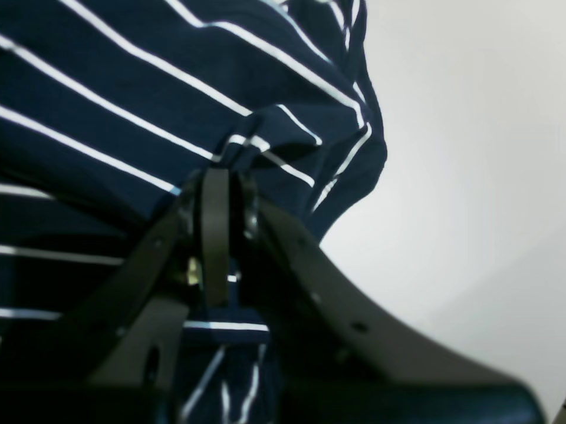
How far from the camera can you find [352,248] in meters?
0.22

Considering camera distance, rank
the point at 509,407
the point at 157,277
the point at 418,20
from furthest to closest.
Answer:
the point at 418,20
the point at 157,277
the point at 509,407

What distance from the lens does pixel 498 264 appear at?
27.5 cm

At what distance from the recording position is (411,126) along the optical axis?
0.22 metres

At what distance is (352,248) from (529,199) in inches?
6.58

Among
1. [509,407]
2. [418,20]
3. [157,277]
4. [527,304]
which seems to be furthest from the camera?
[527,304]

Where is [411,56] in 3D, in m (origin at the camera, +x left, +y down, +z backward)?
(-0.081, -0.099, -0.216)

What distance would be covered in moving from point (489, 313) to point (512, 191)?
0.10 meters

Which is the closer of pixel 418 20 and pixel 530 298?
pixel 418 20

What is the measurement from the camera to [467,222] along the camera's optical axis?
0.26m

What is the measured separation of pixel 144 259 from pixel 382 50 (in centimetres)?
19.6

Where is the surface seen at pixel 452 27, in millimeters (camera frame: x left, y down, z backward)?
(-111, -122, -226)

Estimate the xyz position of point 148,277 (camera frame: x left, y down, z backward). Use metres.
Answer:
(0.030, 0.014, -0.068)

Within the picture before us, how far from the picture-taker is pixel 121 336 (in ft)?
0.17

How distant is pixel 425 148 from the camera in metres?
0.23

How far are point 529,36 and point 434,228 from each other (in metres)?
0.16

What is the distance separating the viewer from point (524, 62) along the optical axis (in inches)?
10.10

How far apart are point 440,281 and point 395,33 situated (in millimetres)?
174

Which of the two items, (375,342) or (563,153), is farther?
(563,153)

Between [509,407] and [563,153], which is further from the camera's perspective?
[563,153]

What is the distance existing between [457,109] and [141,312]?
9.71 inches

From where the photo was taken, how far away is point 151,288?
6.6cm

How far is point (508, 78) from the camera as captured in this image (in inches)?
9.93
